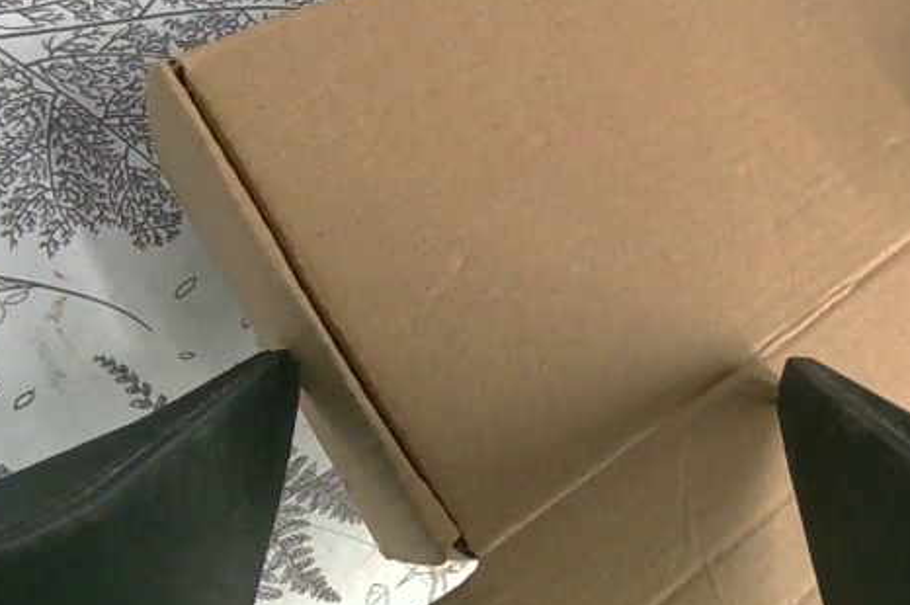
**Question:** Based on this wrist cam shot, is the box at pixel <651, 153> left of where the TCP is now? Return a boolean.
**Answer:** False

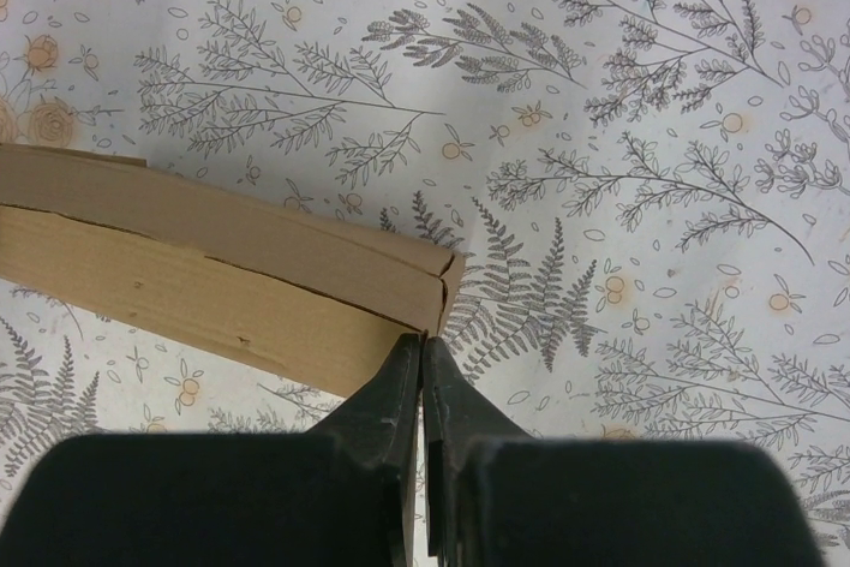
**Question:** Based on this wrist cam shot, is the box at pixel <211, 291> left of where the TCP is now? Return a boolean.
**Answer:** True

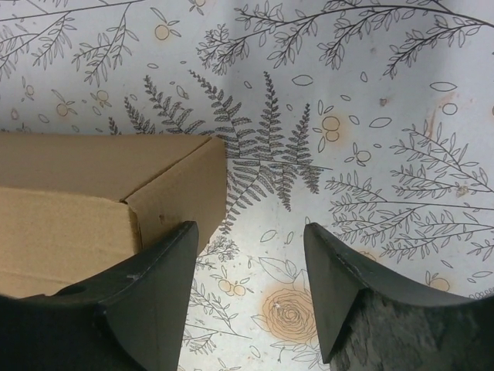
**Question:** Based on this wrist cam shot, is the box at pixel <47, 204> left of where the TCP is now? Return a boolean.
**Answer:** True

